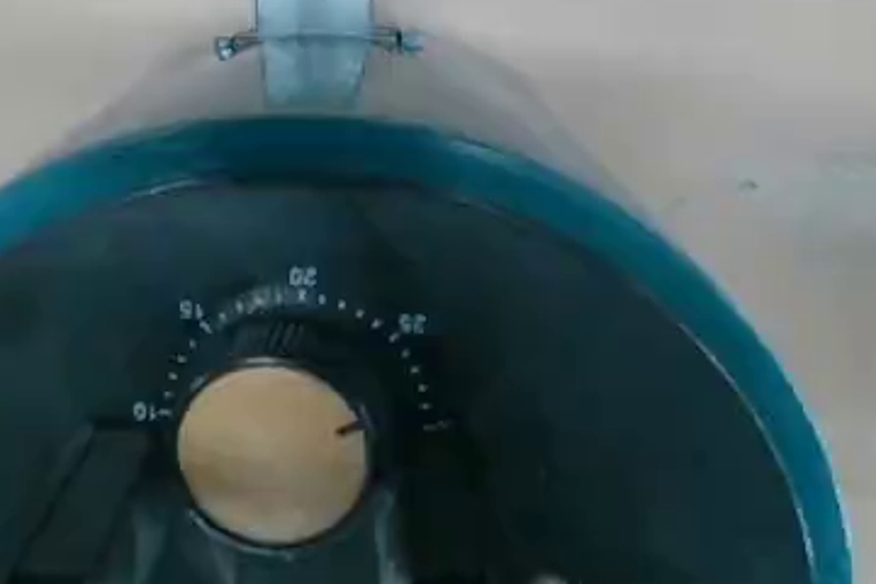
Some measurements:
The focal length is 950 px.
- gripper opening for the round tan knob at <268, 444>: 1.1 inches.
